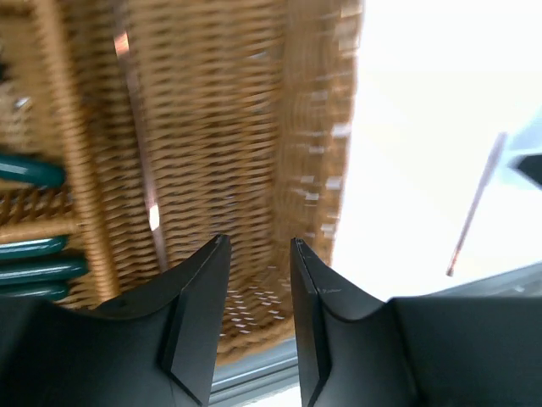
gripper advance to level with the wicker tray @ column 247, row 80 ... 3.9 in.
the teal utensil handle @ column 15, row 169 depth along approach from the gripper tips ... 1.1 in.
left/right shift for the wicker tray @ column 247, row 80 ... 0.3 in left.
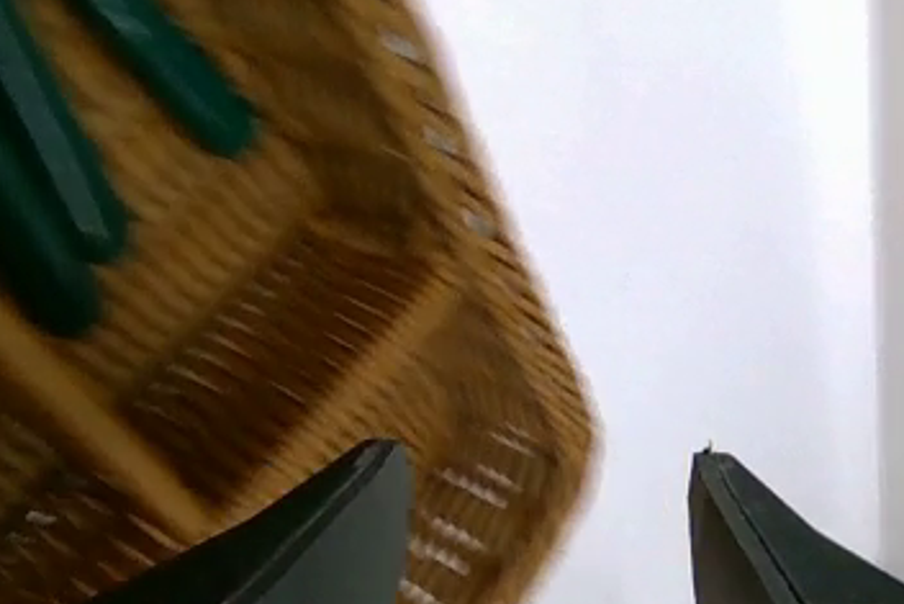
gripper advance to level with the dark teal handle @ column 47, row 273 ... 2.4 in.
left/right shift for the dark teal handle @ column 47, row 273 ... 4.1 in left.
